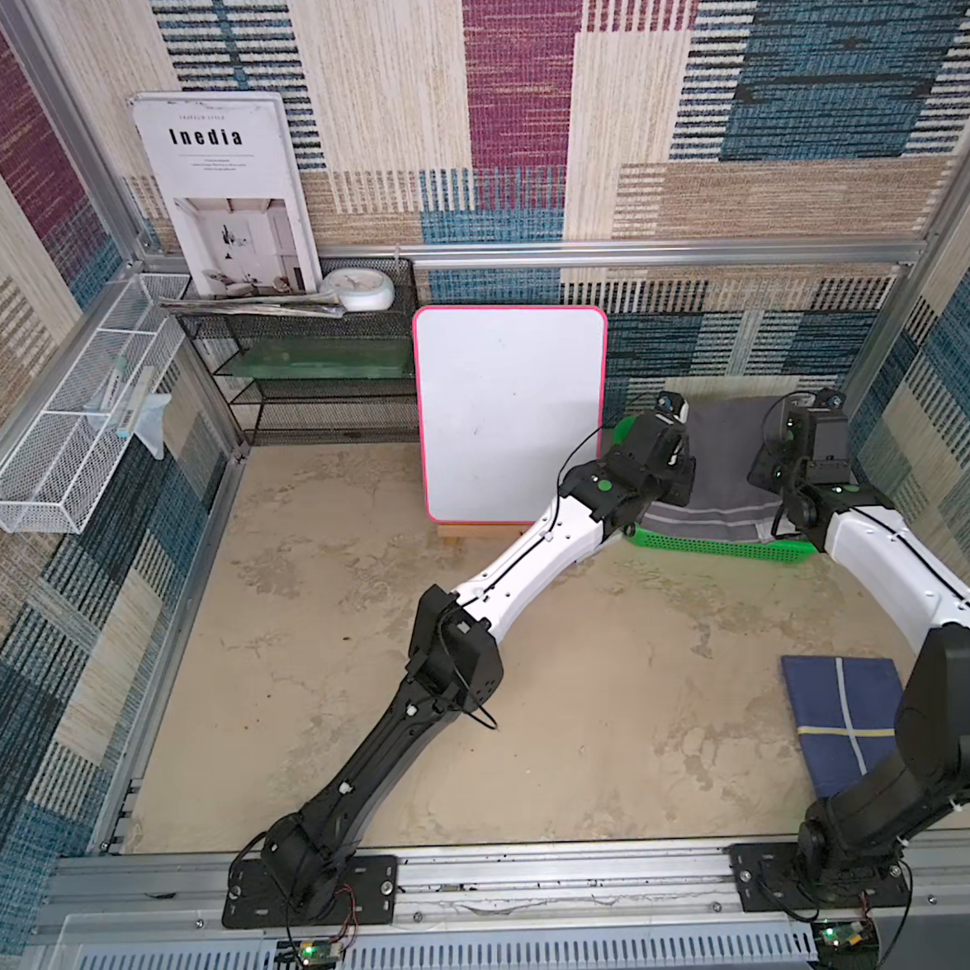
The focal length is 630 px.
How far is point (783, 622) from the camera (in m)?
0.968
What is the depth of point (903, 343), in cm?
105.4
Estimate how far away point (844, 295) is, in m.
1.049
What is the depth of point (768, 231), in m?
0.957
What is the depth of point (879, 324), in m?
1.070
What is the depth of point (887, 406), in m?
1.105
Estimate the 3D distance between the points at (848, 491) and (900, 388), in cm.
53.8
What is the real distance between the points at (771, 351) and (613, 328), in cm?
29.6
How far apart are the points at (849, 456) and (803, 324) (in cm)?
30.3
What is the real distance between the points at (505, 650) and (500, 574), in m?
0.328
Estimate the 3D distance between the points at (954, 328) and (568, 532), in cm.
70.5
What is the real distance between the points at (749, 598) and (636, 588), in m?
0.177
